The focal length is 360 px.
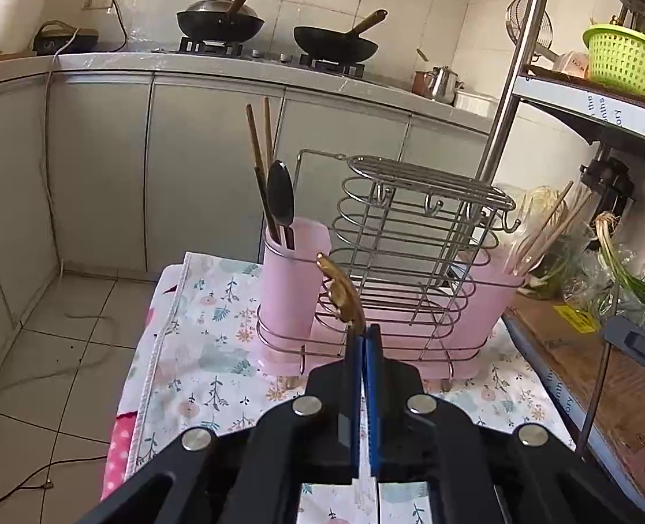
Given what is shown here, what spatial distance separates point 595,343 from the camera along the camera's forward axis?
0.461 m

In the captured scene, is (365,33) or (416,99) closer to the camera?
(416,99)

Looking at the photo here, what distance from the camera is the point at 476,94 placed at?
3.578 feet

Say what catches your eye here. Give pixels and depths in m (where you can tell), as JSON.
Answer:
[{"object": "wire rack", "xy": [413, 258]}, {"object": "floral-clothed counter", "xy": [193, 345], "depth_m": 0.370}]

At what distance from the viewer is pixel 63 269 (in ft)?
3.480

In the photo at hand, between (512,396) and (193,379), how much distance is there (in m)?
0.389

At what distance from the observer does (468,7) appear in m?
1.245

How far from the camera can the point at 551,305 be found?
0.560 meters

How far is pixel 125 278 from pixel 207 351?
3.159ft

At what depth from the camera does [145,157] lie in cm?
93.0

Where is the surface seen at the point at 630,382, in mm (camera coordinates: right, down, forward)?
(466, 198, 369)

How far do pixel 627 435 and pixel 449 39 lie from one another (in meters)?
1.656

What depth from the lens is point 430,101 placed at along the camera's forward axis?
0.970 metres

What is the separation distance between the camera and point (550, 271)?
1.827 feet

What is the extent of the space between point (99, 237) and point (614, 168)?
1.457 m

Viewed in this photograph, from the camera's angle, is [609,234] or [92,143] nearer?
[609,234]

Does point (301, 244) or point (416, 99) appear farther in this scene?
point (416, 99)

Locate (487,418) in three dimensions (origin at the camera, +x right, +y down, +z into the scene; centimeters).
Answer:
(18.8, 18.7, 35.6)
